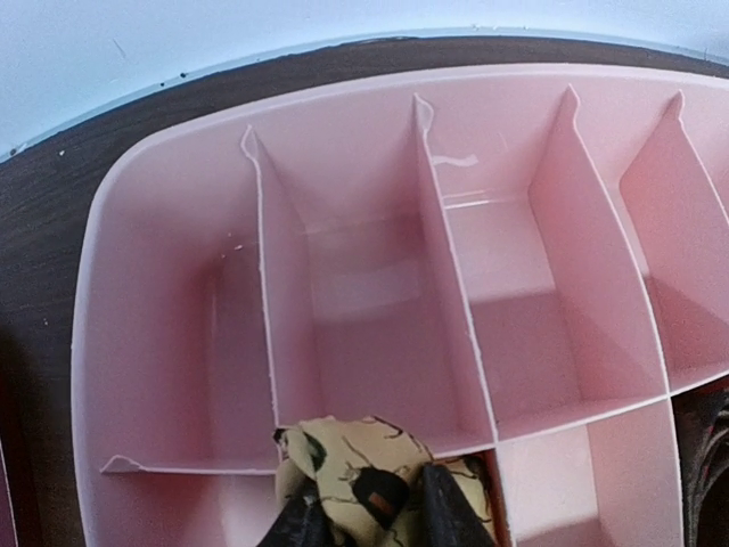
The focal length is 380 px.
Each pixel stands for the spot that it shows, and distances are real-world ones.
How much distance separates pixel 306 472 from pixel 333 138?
12.1 cm

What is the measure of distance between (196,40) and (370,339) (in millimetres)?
283

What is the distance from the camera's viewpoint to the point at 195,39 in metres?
0.251

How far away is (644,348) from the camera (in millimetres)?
106

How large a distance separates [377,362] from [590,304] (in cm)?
9.8

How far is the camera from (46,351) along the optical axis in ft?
0.606

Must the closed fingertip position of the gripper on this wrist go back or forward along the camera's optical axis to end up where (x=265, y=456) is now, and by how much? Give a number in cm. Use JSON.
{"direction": "forward", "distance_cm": 6.6}

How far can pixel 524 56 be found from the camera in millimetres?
242

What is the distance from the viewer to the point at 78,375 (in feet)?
0.341

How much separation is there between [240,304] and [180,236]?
1.84 inches

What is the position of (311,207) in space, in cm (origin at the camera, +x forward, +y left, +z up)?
(18.2, 3.1, 3.7)

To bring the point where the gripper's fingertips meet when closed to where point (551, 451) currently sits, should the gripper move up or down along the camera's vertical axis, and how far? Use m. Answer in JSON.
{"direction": "down", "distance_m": 0.025}

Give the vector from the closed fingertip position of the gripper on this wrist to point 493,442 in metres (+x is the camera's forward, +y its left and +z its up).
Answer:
(0.002, -0.031, 0.009)

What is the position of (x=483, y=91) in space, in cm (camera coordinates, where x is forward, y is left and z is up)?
(12.9, -4.1, 7.3)

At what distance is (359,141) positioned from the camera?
14.9 centimetres

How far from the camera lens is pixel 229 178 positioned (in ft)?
0.511

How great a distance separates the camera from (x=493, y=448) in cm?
9.5

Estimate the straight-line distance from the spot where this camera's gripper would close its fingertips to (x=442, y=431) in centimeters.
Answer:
7.2

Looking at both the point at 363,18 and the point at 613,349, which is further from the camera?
the point at 363,18

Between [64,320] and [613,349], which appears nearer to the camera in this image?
[613,349]

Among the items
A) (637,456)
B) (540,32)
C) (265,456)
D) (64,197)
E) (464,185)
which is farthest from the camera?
(540,32)

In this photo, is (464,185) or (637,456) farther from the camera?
(464,185)

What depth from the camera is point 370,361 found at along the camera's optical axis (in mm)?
174

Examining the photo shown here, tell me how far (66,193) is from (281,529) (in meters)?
0.304

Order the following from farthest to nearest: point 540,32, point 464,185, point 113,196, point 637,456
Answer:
point 540,32
point 464,185
point 113,196
point 637,456

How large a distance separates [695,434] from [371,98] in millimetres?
231

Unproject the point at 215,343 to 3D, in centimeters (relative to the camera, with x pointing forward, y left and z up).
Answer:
(18.2, 8.1, -3.0)
